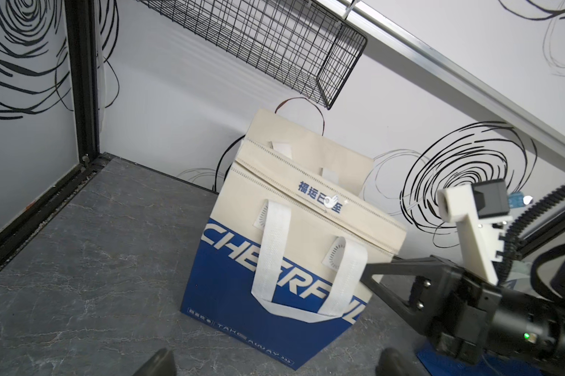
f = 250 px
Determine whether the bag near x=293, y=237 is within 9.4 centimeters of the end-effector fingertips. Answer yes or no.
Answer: no
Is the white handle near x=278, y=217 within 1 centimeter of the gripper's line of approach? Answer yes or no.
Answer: no
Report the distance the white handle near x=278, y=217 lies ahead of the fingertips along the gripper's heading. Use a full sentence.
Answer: The white handle near x=278, y=217 lies ahead of the gripper tips, along the gripper axis, by 15.8 centimeters.
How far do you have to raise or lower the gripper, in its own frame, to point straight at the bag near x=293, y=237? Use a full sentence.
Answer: For the arm to point straight at the bag near x=293, y=237, its up/down shift in the gripper frame is 4.1 centimeters down.
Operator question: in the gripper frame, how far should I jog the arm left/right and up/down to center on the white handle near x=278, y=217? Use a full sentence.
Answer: To line the gripper up with the white handle near x=278, y=217 in its own frame, it should move 0.4 centimeters right and 2.2 centimeters down.
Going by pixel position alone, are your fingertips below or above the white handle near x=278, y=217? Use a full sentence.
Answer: The fingertips appear below the white handle near x=278, y=217 in the frame.
